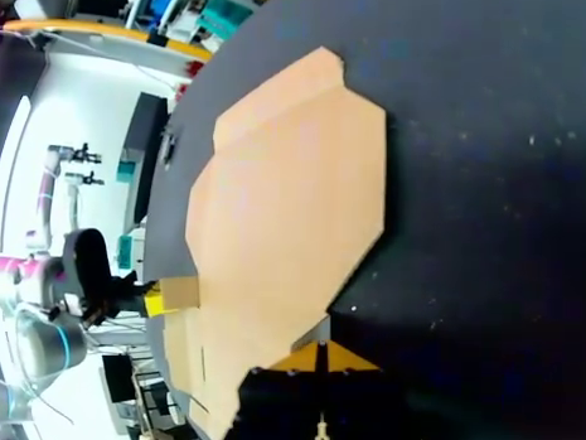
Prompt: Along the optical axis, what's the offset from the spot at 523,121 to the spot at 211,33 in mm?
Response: 2319

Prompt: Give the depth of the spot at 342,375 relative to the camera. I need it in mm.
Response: 79

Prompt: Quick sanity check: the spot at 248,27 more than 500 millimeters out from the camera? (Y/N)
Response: N

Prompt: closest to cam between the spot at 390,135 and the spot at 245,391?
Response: spot at 245,391

